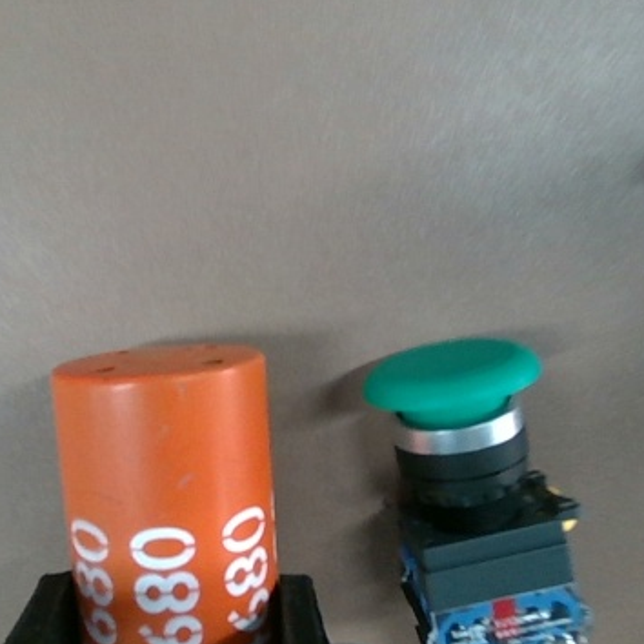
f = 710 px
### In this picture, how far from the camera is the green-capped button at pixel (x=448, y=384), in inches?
That's 5.9 in.

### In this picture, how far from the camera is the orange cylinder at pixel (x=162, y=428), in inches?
That's 5.1 in.

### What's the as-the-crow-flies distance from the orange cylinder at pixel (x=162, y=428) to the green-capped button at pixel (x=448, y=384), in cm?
It's about 6.3 cm.

